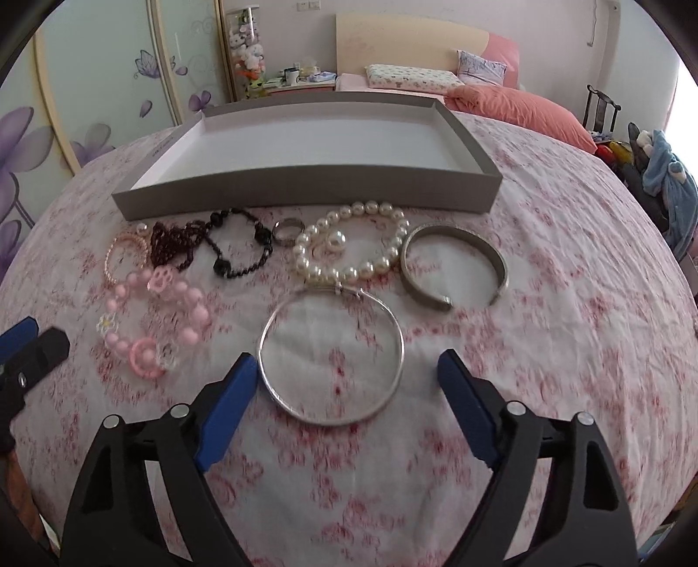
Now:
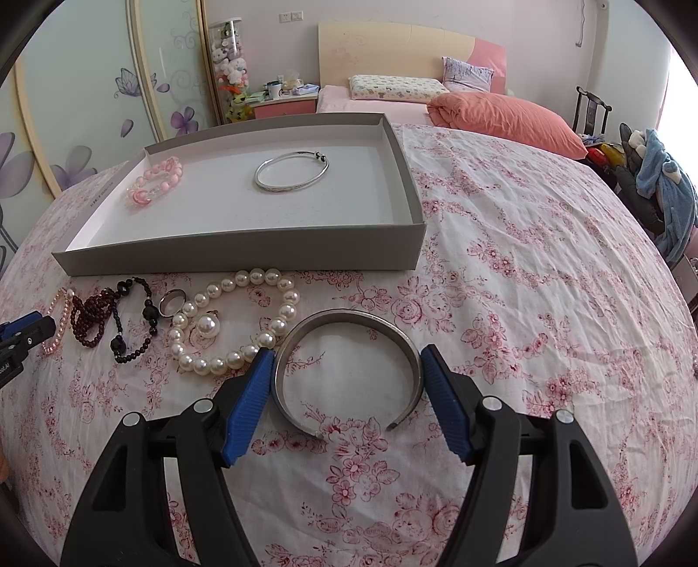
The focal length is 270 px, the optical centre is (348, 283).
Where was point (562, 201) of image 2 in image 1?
[580, 182]
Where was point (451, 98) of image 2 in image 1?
[468, 90]
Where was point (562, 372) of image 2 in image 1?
[596, 293]
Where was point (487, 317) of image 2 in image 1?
[543, 248]
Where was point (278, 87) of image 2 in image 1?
[295, 74]
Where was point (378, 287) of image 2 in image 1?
[467, 222]
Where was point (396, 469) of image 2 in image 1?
[509, 346]
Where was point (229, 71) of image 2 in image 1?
[246, 57]
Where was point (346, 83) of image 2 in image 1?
[363, 71]
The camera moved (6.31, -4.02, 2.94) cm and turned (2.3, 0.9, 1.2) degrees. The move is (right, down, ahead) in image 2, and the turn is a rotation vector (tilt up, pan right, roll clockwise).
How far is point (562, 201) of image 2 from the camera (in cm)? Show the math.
In image 1: (580, 182)
Lens distortion: too large to triangulate
Depth by eye: about 21.6 cm
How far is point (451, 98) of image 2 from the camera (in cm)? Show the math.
In image 1: (468, 90)
Lens distortion: too large to triangulate
Depth by eye: about 89.1 cm
